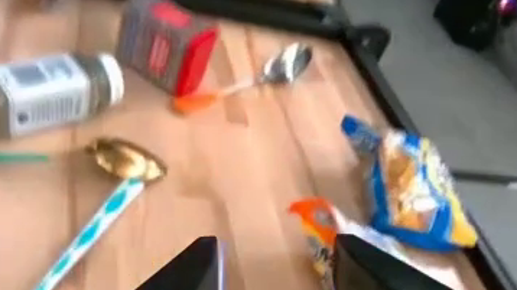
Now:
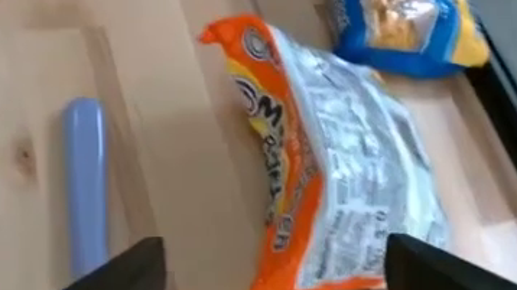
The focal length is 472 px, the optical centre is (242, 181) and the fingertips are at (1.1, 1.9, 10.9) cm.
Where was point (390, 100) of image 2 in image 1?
[408, 260]
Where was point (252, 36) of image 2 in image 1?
[319, 211]
